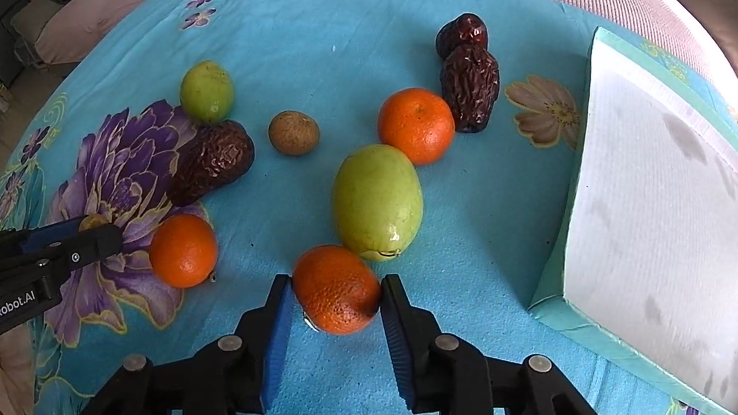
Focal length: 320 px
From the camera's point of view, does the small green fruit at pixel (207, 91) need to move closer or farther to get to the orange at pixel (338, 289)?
closer
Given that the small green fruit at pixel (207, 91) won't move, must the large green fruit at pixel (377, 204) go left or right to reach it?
left
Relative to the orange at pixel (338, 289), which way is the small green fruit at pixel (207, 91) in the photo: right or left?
left
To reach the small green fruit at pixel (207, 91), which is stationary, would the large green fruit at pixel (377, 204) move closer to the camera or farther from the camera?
farther
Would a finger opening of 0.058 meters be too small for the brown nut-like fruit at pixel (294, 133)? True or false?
False
